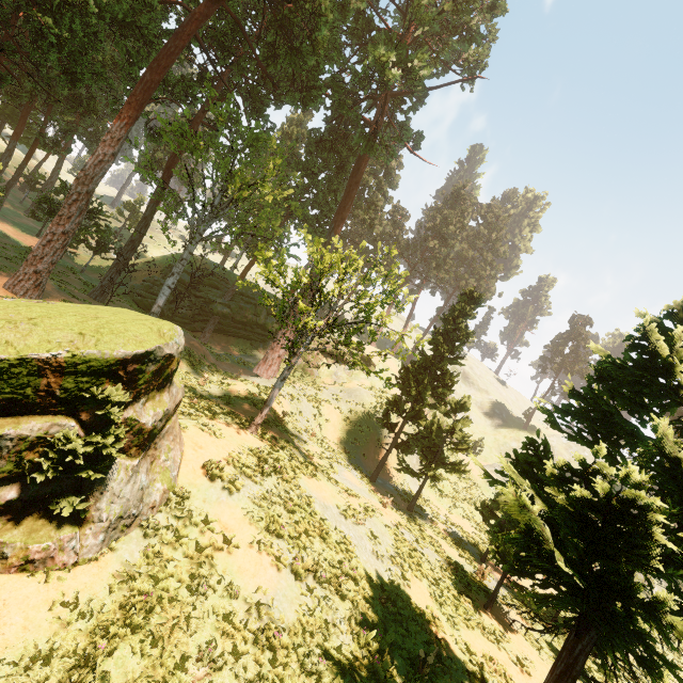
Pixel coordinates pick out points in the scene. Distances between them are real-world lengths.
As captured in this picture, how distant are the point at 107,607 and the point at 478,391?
77.1m

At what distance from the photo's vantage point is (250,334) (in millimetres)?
38719

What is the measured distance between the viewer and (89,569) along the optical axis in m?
7.24

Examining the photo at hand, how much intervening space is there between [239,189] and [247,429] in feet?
48.3

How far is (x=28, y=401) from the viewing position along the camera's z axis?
6.30 m

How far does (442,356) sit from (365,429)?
30.6 ft

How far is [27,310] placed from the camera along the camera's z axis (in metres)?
6.75

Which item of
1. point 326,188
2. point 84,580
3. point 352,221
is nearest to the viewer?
point 84,580

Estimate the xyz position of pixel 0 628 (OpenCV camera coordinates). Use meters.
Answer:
(-5.66, 4.75, 5.66)

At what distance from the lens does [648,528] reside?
5207mm

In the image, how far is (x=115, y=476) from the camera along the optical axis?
7.96 metres

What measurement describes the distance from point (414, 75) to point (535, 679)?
30.9 meters

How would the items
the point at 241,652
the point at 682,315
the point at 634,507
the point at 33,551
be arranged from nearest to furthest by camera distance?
1. the point at 634,507
2. the point at 33,551
3. the point at 241,652
4. the point at 682,315

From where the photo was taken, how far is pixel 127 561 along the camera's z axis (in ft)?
25.6

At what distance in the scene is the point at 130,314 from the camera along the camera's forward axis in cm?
911

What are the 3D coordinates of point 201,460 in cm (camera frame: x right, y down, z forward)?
(-469, 398, 1141)

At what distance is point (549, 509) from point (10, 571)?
10.1 m

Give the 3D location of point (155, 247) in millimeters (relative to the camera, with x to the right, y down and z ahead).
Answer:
(-34781, -17640, 63781)

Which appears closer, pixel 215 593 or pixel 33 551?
pixel 33 551

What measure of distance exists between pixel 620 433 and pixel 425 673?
889 centimetres

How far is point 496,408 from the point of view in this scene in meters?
69.2

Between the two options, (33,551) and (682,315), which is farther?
(682,315)

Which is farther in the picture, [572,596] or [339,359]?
[339,359]
